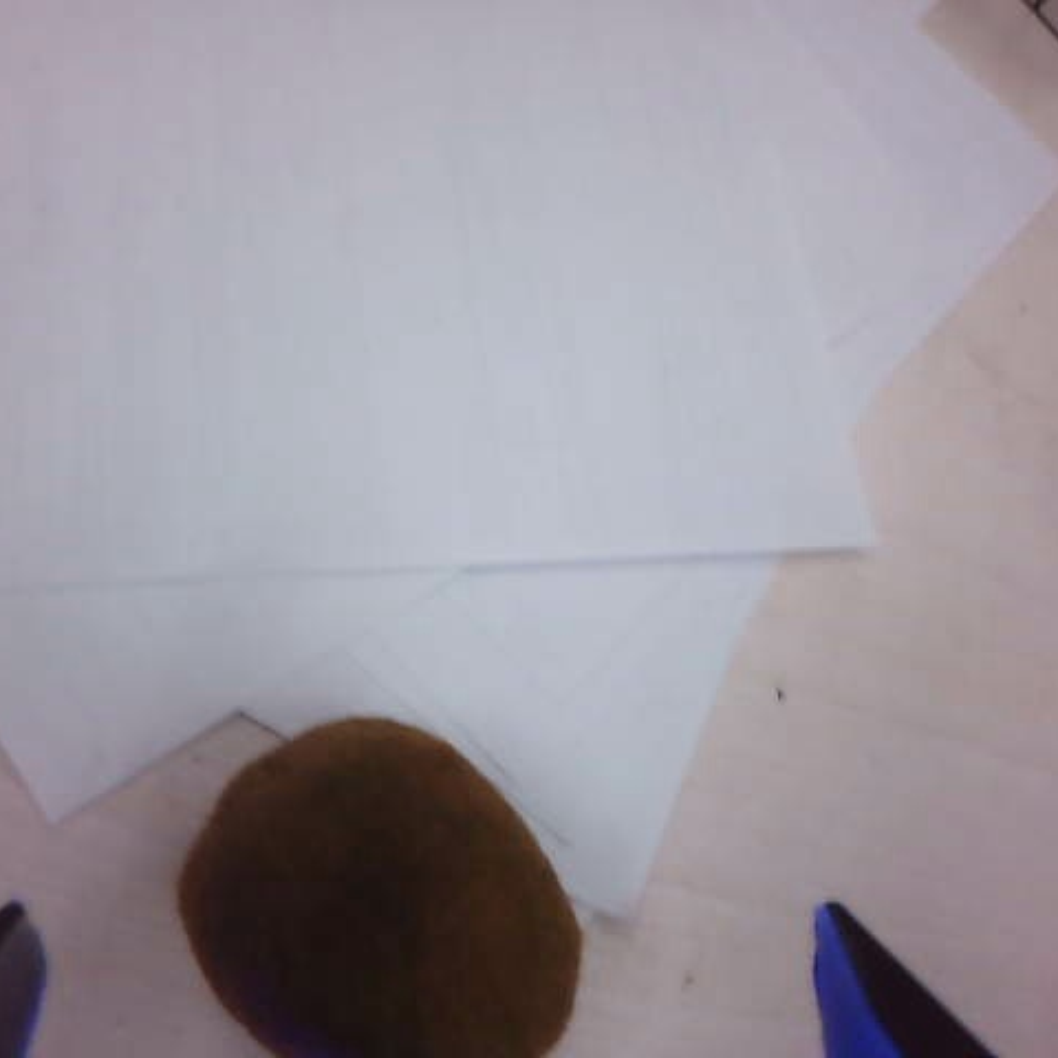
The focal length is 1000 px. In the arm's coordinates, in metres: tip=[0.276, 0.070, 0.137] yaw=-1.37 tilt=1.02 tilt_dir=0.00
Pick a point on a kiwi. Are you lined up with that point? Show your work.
Kiwi: pixel (378, 891)
Spot straight below the gripper: (333, 944)
Error right in the image ≈ 0.006 m
Error up in the image ≈ 0.007 m
Image right, in the arm's axes = (cos(yaw), sin(yaw)) = (cos(-1.37), sin(-1.37)) = (0.199, -0.980)
Image up, in the arm's axes = (-sin(yaw), cos(yaw)) = (0.980, 0.199)
Move = error right × image right + error up × image up = 0.006 × (0.199, -0.980) + 0.007 × (0.980, 0.199) = (0.008, -0.004) m
Target = tip + move = (0.276, 0.070) + (0.008, -0.004) = (0.284, 0.066) m
Distance to move = √(0.008² + (-0.004)²) = 0.009 m
Lined up (within 0.02 m)? 0.009 < 0.02, so yes
